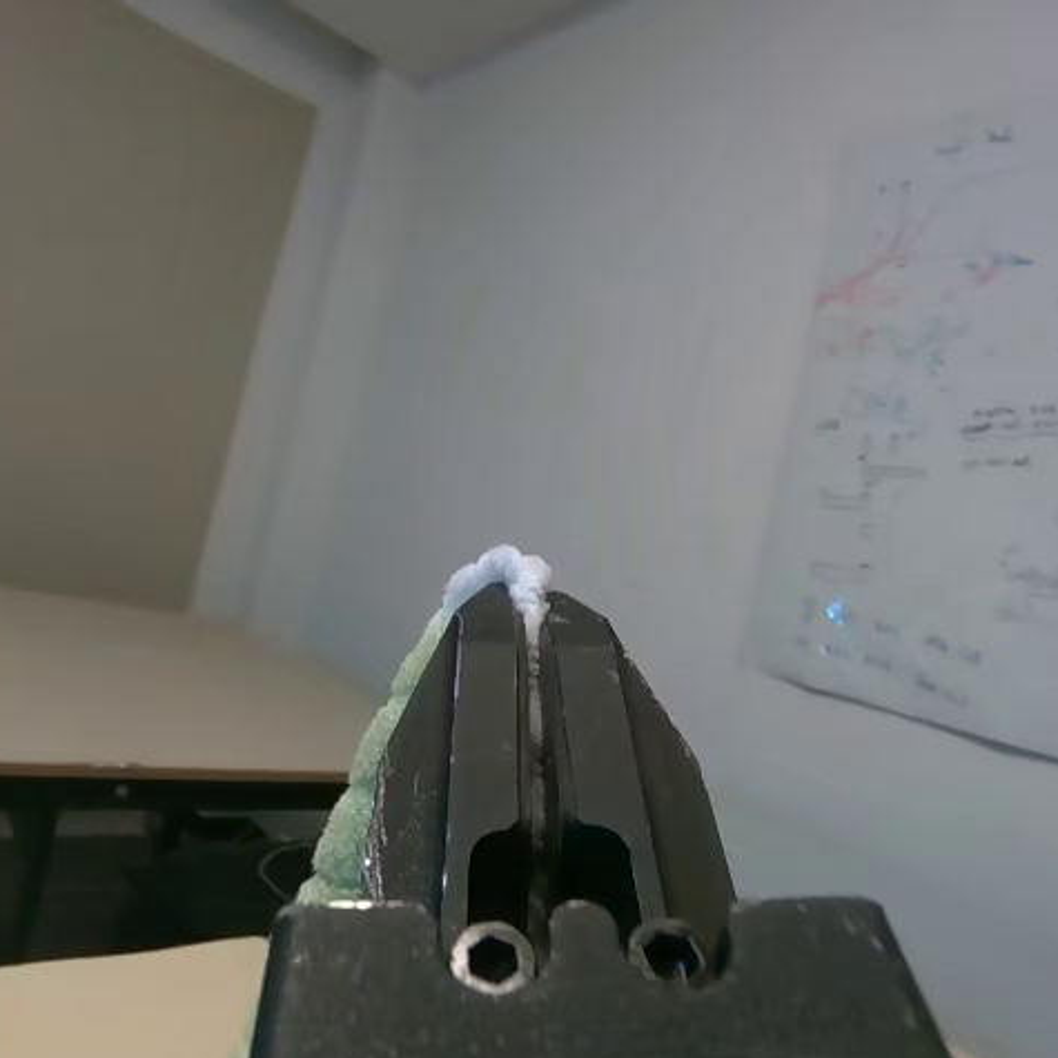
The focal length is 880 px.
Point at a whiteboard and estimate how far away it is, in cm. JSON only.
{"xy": [958, 569], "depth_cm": 122.0}
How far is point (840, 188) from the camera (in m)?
1.439
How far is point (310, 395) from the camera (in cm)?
240.0
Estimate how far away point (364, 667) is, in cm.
222.3
